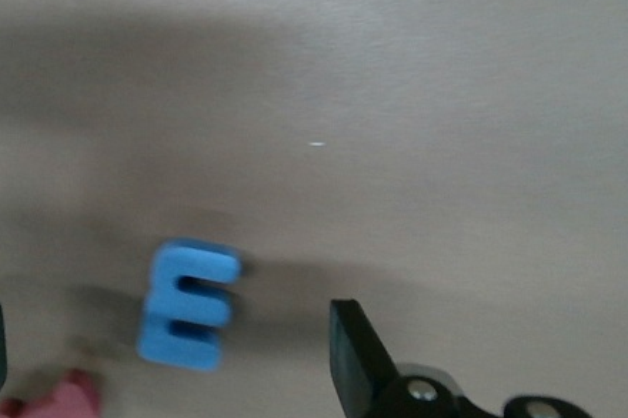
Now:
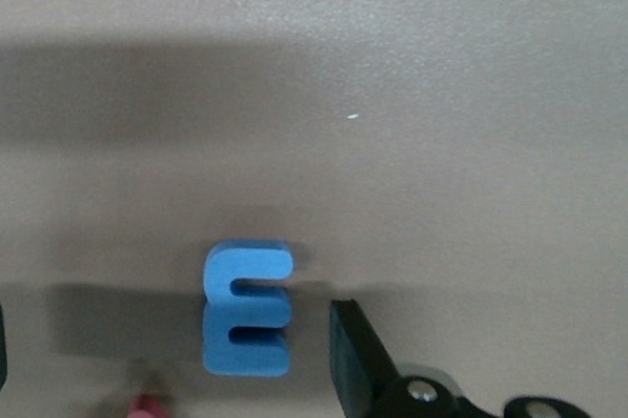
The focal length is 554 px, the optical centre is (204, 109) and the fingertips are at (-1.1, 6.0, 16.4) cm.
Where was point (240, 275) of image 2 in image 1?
[186, 273]
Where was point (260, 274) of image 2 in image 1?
[205, 275]
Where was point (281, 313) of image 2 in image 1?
[219, 313]
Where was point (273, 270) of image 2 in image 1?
[218, 273]
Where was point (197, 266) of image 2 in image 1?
[147, 258]
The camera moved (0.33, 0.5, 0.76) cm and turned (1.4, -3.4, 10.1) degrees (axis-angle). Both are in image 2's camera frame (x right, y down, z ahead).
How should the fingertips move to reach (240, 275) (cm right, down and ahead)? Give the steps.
Same point in image 1: (186, 273)
Lens distortion: small, but the parallax is too slight for a reliable depth
Estimated depth ≈ 14.8 cm
Right of the camera = (x − centre x) × depth / focal length = (240 − 204) × 14.8 / 554 = 1.0 cm
Down from the camera = (y − centre y) × depth / focal length = (275 − 109) × 14.8 / 554 = 4.4 cm
From the fingertips = (right, down, depth) − fingertips = (1.0, 4.4, 14.8) − (-1.1, 6.0, 16.4) = (2.1, -1.6, -1.6) cm
Between the fingers? maybe
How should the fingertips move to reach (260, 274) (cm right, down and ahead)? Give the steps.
Same point in image 1: (205, 275)
Lens distortion: small, but the parallax is too slight for a reliable depth
Estimated depth ≈ 14.8 cm
Right of the camera = (x − centre x) × depth / focal length = (260 − 204) × 14.8 / 554 = 1.5 cm
Down from the camera = (y − centre y) × depth / focal length = (274 − 109) × 14.8 / 554 = 4.4 cm
From the fingertips = (right, down, depth) − fingertips = (1.5, 4.4, 14.8) − (-1.1, 6.0, 16.4) = (2.6, -1.6, -1.6) cm
Between the fingers? maybe
